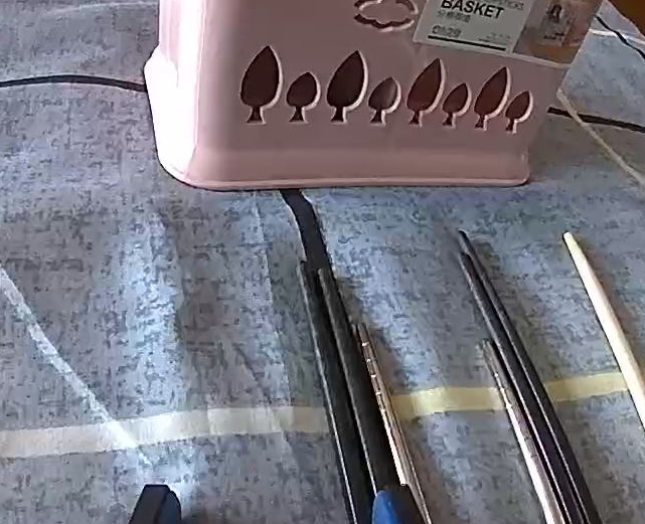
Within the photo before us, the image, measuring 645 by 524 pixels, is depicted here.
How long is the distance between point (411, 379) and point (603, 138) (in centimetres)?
20.4

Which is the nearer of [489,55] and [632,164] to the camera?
[489,55]

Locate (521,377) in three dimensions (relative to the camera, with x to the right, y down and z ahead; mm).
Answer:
(56, 31, 164)

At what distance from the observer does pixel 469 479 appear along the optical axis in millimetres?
139

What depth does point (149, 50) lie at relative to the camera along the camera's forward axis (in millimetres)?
255

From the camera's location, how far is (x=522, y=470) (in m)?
0.146

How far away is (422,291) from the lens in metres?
0.180

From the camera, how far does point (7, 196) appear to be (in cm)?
17.3

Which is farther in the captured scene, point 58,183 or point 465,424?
point 58,183

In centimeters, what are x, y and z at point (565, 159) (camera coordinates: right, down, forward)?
(10.9, -4.8, 26.3)

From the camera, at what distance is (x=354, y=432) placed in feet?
0.464

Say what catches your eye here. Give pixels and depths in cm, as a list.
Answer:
- pink basket (370, 40): 18.2 cm

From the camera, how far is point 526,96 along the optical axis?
21.7 centimetres

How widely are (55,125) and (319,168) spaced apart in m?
0.096

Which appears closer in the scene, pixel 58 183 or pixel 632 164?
pixel 58 183

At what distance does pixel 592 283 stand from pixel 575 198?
4.9cm

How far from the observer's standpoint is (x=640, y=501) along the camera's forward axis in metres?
0.145

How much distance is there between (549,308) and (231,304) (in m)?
0.102
